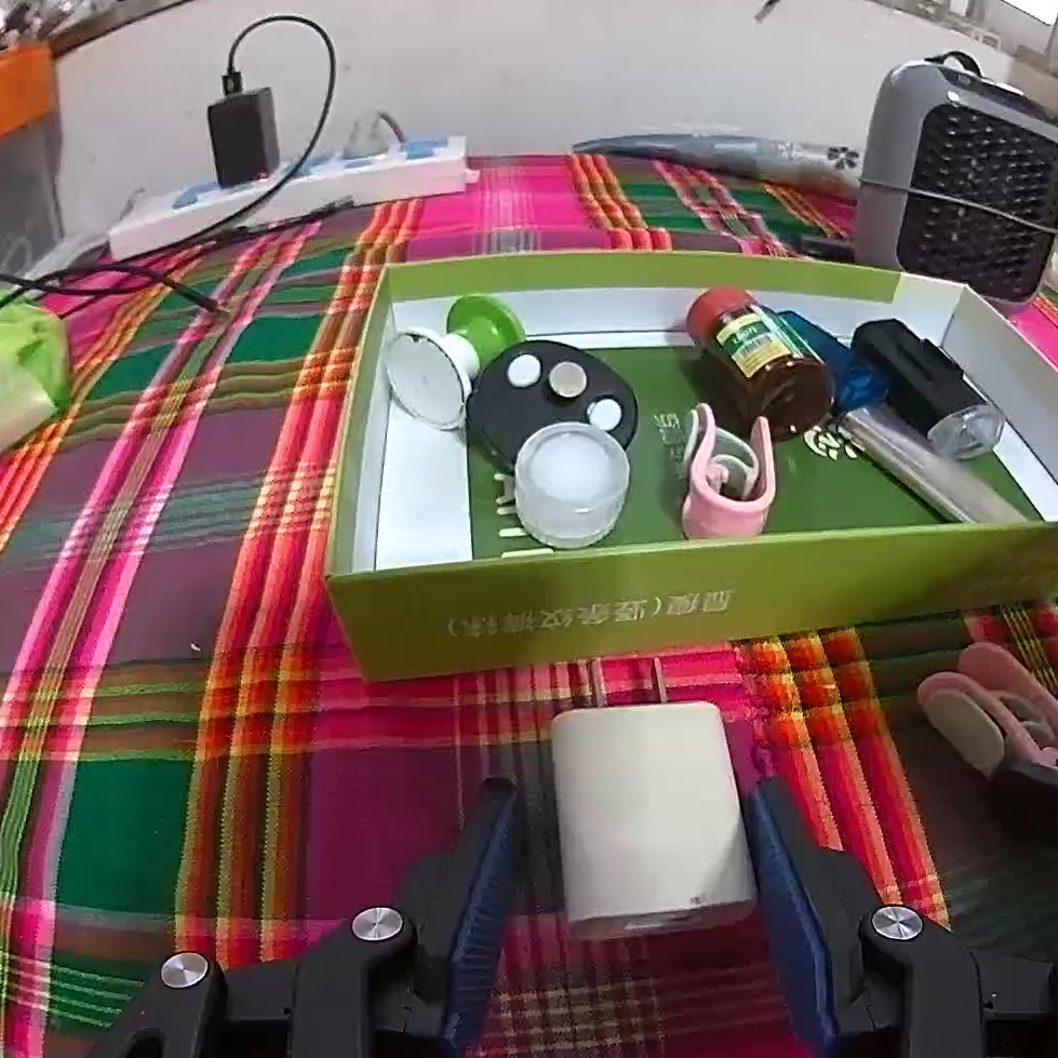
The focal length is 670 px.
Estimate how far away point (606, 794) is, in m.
0.110
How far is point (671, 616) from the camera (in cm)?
13.9
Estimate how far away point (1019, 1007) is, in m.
0.062
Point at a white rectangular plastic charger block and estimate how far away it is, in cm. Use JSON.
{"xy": [652, 833], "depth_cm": 10.6}
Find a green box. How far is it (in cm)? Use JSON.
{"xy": [424, 599], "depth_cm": 11.9}
